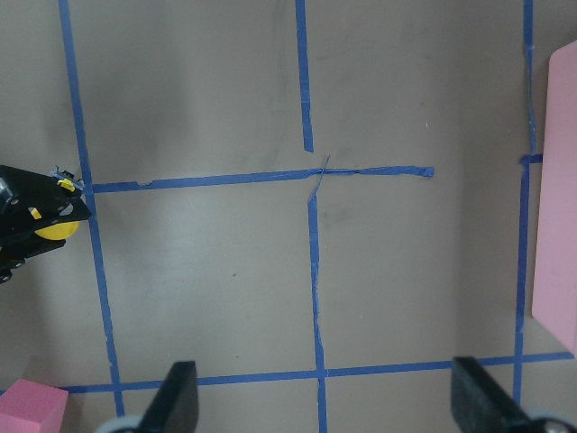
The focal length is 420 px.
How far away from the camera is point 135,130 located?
17.58 inches

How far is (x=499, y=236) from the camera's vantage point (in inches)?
18.44

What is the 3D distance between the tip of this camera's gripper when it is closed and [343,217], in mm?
312

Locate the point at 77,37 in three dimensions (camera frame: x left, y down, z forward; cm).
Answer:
(21.9, -18.6, 43.0)

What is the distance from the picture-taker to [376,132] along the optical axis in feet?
1.471

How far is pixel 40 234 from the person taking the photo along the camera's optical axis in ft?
1.234

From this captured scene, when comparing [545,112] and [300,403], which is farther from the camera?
[300,403]

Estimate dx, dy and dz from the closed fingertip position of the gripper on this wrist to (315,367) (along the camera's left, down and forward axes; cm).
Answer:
(-1.8, 11.8, 33.2)

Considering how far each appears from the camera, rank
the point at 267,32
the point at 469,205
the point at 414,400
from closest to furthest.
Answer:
the point at 267,32
the point at 469,205
the point at 414,400

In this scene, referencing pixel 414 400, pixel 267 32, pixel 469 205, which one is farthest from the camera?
pixel 414 400

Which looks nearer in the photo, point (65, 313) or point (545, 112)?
point (545, 112)

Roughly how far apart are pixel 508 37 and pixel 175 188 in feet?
1.263

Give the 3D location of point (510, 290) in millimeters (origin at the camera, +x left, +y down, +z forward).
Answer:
(-253, 84, 479)

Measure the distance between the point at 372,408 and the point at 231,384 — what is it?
17.2 cm

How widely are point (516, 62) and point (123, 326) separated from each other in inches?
20.40

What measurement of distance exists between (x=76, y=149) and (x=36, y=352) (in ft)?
0.798

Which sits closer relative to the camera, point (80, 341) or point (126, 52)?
point (126, 52)

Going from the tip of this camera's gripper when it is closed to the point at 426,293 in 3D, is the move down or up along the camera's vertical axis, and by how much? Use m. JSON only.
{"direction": "down", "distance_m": 0.029}

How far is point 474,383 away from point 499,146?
15.30 inches

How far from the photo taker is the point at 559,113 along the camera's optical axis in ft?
1.386

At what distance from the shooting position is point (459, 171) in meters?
0.456

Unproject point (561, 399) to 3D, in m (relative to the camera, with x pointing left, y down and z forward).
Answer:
(-0.327, 0.218, 0.501)

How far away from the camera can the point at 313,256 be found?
471 millimetres

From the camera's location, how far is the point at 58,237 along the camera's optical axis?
390 millimetres

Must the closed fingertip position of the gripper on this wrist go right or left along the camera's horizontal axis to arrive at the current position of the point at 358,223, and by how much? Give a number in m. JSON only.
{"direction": "right", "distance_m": 0.064}

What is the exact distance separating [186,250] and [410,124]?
28.1 cm

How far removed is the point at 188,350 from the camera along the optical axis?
1.601 feet
